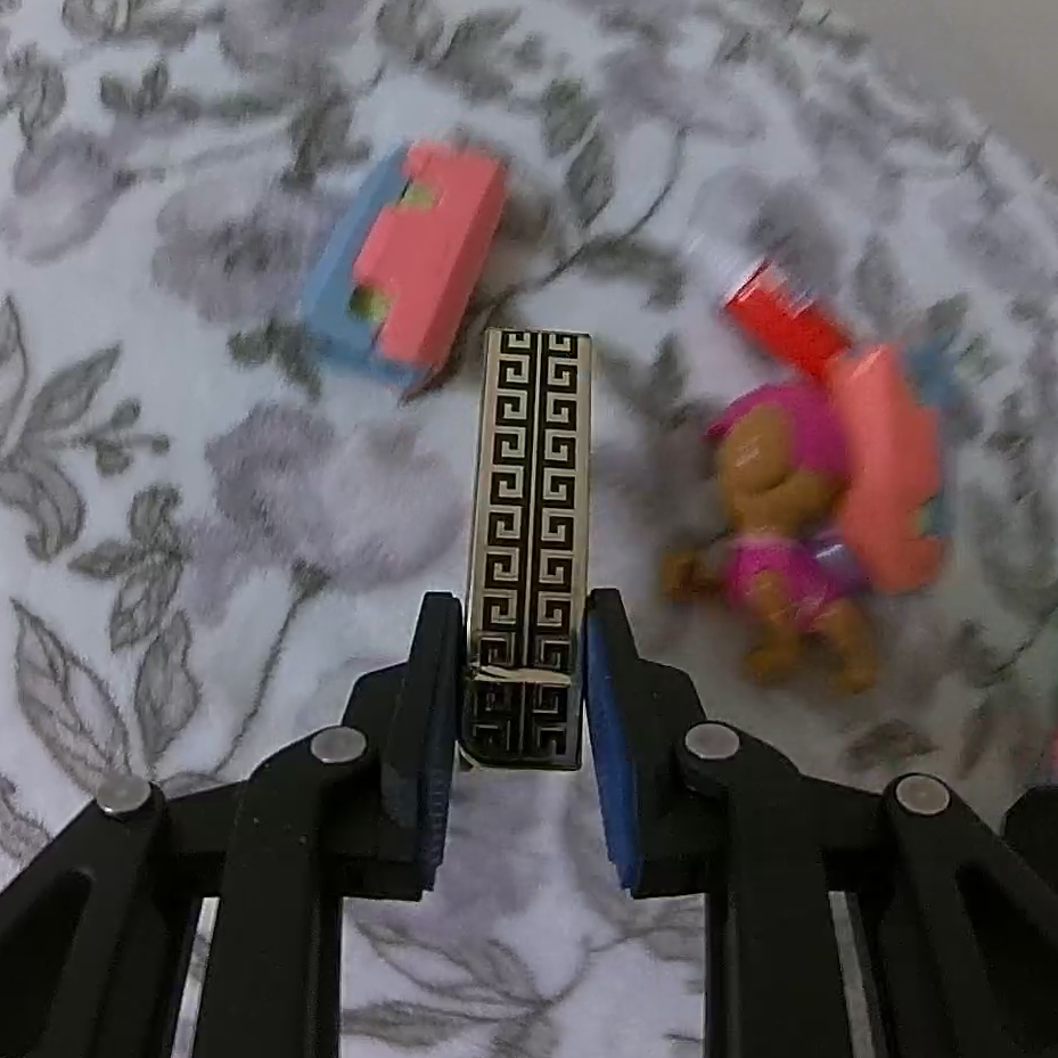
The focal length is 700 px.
Input: If the camera rolled a half turn around its lens axis, which side of the image would the red glue tube be on, left or right?
Output: Left.
Input: If the image were rotated by four quarter turns, would the red glue tube sit on the right or left?
Output: Right.
